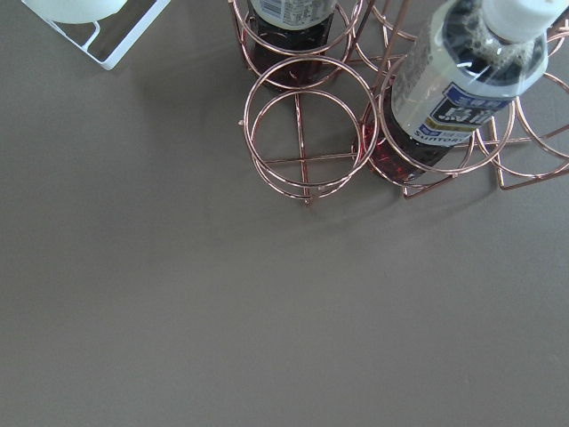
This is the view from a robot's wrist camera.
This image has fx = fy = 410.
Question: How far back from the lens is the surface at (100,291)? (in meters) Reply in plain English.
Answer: The depth of the surface at (100,291) is 0.368 metres.

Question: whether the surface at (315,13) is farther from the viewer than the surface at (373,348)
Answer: No.

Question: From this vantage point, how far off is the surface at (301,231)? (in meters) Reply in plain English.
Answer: The camera sees the surface at (301,231) at a depth of 0.373 metres.

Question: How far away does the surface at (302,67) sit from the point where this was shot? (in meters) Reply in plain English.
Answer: The surface at (302,67) sits 0.342 metres from the camera.

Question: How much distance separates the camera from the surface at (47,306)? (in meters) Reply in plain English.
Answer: The surface at (47,306) sits 0.367 metres from the camera.

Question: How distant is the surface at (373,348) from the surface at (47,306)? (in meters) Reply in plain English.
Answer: distance from the surface at (47,306) to the surface at (373,348) is roughly 0.291 metres

